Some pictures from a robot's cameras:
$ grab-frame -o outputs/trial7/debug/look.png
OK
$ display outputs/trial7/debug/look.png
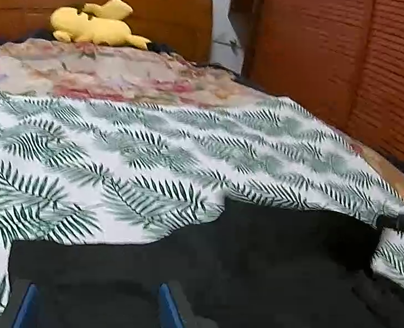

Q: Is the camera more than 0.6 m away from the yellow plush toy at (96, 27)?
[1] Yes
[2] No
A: 1
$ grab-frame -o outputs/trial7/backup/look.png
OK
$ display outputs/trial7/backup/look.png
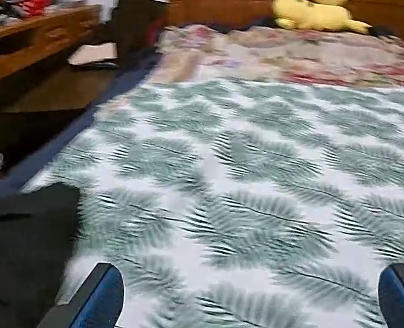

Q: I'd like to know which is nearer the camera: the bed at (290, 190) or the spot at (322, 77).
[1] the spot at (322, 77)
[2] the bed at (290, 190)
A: 2
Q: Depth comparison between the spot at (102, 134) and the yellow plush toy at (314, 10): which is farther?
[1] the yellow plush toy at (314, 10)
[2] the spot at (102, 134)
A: 1
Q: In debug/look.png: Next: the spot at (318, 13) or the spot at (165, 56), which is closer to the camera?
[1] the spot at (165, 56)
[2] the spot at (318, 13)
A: 2
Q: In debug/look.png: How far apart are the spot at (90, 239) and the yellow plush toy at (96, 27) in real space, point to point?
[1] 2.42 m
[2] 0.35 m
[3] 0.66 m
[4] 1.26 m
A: 4
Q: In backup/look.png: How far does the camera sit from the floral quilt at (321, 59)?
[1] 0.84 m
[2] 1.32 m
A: 2
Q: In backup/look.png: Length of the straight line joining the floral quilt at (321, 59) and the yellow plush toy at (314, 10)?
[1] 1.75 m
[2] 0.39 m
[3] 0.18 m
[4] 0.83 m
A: 2
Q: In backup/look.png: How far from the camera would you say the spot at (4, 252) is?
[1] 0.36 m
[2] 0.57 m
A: 1
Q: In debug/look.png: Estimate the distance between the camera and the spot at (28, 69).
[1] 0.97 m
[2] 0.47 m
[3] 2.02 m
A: 1
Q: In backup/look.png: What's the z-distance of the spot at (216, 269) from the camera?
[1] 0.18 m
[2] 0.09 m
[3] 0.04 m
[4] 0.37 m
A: 4
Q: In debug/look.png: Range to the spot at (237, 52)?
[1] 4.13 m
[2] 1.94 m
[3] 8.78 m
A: 2
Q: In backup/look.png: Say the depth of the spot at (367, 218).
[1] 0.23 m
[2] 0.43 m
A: 2
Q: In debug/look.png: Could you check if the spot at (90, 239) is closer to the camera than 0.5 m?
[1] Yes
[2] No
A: 1
